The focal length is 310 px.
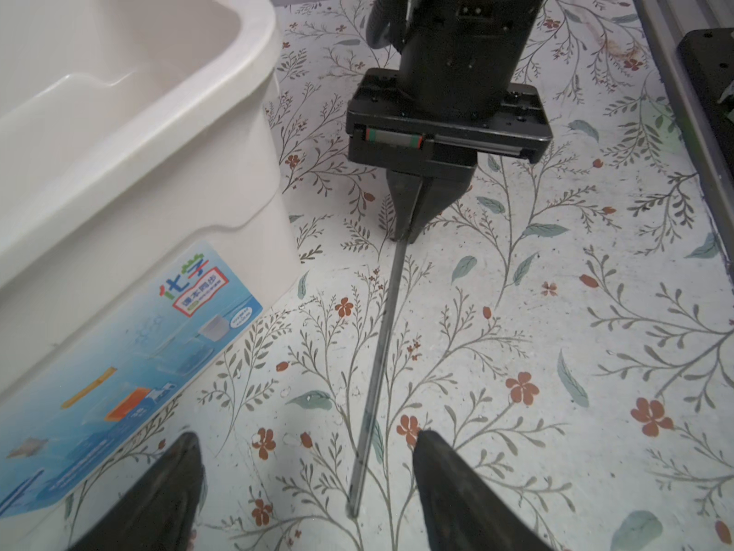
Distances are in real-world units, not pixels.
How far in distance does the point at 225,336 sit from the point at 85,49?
0.23 metres

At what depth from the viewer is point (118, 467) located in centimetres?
19.3

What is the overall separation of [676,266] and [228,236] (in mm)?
288

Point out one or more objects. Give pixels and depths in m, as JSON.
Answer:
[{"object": "floral-patterned table", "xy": [566, 310], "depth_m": 0.233}]

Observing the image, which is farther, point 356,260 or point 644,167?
point 644,167

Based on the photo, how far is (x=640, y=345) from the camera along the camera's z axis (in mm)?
222

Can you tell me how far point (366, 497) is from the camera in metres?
0.19

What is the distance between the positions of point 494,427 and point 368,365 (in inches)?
3.23

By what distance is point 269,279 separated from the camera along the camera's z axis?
204 mm

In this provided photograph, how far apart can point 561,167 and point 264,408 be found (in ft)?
0.97

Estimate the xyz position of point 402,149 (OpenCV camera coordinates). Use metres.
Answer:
(0.017, -0.065, 0.174)

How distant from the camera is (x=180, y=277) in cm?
13.9

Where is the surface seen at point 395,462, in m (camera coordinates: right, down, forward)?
(0.015, 0.107, 0.195)

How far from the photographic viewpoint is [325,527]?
0.18 m

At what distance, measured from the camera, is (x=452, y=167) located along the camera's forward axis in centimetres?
17.9

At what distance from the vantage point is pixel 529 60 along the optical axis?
0.35 m

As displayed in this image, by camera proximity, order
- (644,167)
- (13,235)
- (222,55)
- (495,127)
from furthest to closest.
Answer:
(644,167), (495,127), (222,55), (13,235)

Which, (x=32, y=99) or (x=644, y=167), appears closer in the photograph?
(x=32, y=99)
